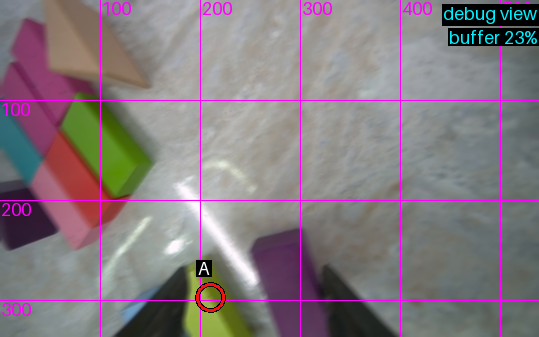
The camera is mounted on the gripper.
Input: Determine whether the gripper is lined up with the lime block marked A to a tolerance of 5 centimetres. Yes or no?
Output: yes
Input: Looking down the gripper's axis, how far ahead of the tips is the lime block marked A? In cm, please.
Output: 0.5 centimetres
